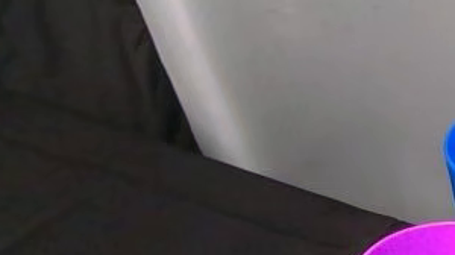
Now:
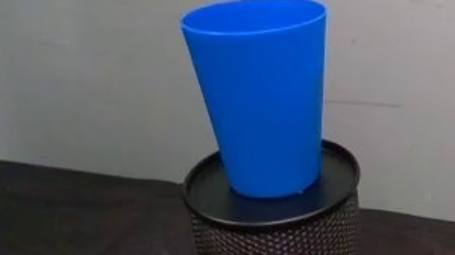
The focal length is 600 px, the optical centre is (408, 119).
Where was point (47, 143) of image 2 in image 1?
[276, 101]
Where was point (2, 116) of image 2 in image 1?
[238, 73]
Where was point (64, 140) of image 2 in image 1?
[290, 100]
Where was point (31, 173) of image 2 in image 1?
[258, 188]
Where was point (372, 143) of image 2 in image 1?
out of view
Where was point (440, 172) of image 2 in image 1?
out of view
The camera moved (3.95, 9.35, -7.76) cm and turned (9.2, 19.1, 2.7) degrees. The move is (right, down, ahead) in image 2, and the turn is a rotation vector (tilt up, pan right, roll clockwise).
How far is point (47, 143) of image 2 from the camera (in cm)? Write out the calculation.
Match in image 1: (276, 101)
Lens distortion: small
With the camera's turn undone = (276, 101) rotated by (-9.2, -19.1, -2.7) degrees = (39, 216)
Shift in y = 216 - 143 = 73 px
Pixels from centre = 216 - 119 = 97 px
Depth = (focal length * move down - pixels from centre * move ahead) / shift = (600 * 9.35 - 97 * (-7.76)) / 73 = (5610 - (-752.72)) / 73 = 6362.72 / 73 = 87.2 cm
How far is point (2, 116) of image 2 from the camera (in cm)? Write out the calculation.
Match in image 1: (238, 73)
Lens distortion: too large to triangulate
Depth ≈ 88.0 cm
